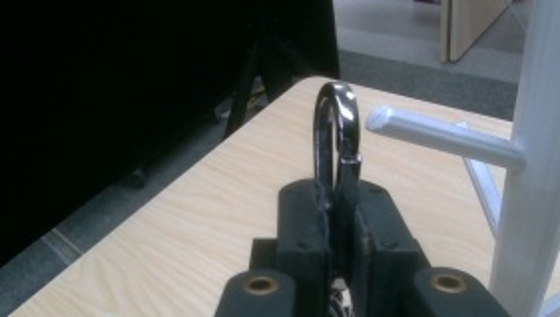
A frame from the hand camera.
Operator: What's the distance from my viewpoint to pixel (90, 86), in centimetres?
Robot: ~105.9 centimetres
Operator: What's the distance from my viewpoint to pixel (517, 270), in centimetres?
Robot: ~14.7 centimetres
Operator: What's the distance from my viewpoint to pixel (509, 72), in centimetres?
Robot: ~162.6 centimetres
